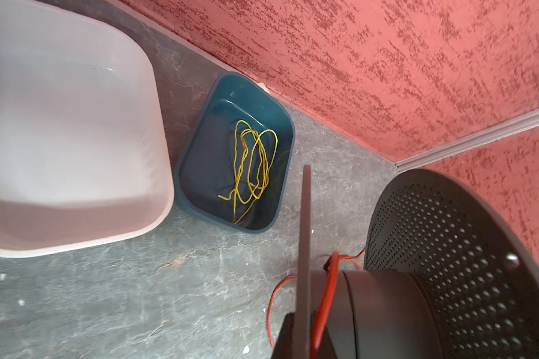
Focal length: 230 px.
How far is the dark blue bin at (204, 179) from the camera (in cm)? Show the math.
Physical size ≈ 16.8 cm
Edges: (192, 133), (286, 176)
Apparent size = sqrt((286 - 192)^2 + (176 - 133)^2) = 103 px
Distance from the camera = focal length * physical size / apparent size = 230 * 16.8 / 103 = 37.5 cm
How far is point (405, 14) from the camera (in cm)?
38.8
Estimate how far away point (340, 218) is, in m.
0.590
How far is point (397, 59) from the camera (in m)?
0.470
